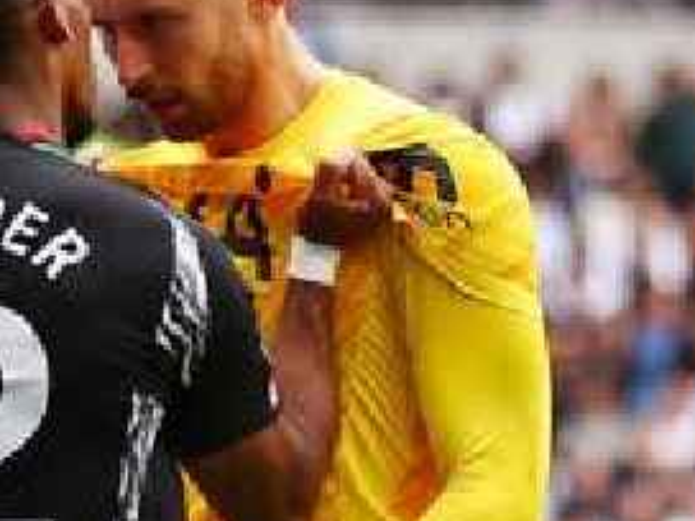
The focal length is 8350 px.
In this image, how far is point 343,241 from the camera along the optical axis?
34.6 ft

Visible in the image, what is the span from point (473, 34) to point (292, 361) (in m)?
26.7

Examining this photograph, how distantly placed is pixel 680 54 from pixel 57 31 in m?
27.5

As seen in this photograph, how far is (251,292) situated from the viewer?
10.9 metres

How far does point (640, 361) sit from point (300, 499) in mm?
22604

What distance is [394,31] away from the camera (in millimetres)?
37024

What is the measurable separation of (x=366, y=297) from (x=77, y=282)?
4.41 feet

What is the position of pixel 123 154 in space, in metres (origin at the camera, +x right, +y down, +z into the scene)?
(-0.30, -0.14, 11.33)

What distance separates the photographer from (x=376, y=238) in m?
10.6

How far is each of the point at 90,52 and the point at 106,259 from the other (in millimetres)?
462

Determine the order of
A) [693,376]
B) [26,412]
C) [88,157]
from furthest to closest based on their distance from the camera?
[693,376]
[88,157]
[26,412]

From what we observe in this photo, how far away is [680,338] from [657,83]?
373cm

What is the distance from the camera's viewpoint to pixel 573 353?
107 ft

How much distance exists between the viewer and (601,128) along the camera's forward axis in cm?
3498

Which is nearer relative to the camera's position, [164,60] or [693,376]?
[164,60]

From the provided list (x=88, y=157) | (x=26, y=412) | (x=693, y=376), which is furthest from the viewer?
(x=693, y=376)

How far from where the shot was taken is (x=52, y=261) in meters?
9.40

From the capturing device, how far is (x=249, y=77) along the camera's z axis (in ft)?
35.4

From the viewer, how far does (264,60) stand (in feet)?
35.5

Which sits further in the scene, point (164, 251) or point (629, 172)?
point (629, 172)

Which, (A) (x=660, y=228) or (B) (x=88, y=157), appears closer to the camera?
(B) (x=88, y=157)

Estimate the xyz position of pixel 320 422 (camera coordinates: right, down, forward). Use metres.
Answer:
(-0.03, 0.20, 10.27)

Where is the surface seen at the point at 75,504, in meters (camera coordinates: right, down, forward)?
(-0.31, 0.28, 9.41)
